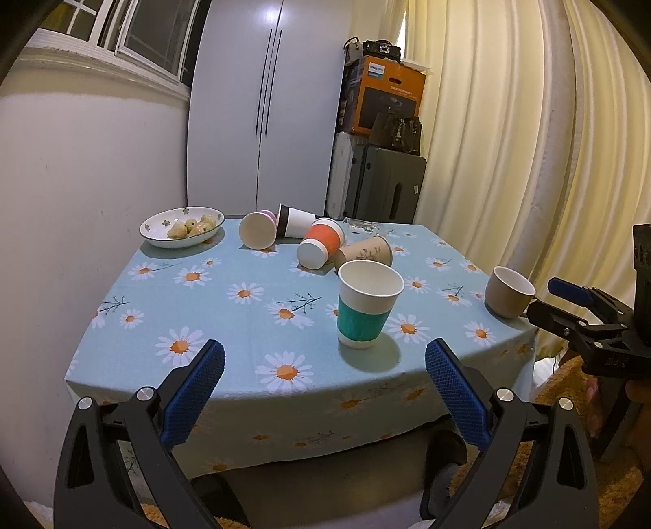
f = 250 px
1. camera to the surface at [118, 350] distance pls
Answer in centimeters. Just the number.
22.1
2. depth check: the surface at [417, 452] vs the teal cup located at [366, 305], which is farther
surface at [417, 452]
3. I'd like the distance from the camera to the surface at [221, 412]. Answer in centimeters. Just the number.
21.8
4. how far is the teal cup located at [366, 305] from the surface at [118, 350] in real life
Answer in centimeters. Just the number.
31.0
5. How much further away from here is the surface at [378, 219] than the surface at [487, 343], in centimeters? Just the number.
109.7
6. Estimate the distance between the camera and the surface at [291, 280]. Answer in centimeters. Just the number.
41.4
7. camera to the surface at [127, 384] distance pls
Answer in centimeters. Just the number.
18.8
